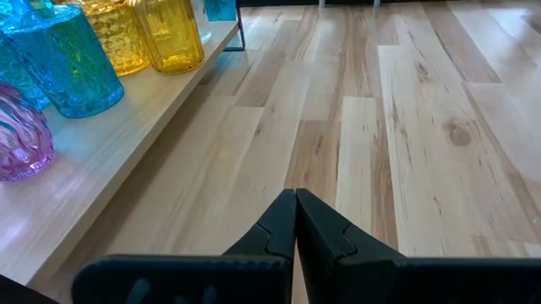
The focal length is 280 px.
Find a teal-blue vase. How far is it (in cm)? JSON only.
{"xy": [47, 29], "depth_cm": 21.6}
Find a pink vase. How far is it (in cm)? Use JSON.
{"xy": [27, 153], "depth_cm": 19.8}
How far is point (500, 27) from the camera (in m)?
0.41
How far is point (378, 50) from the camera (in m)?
0.40
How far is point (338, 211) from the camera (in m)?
0.21
